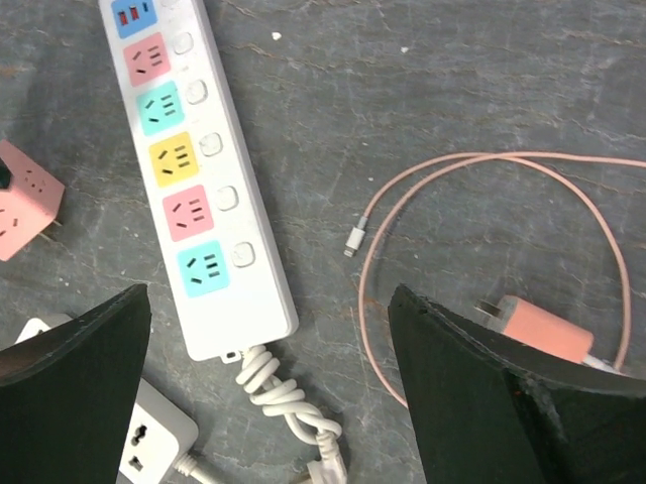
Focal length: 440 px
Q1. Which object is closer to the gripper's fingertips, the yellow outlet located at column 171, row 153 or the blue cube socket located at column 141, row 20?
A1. The yellow outlet.

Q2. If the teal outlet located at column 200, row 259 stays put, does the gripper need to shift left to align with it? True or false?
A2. True.

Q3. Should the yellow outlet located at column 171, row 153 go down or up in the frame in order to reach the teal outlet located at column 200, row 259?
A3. Down.

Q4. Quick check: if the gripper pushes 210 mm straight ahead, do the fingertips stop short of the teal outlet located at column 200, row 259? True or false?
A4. False.

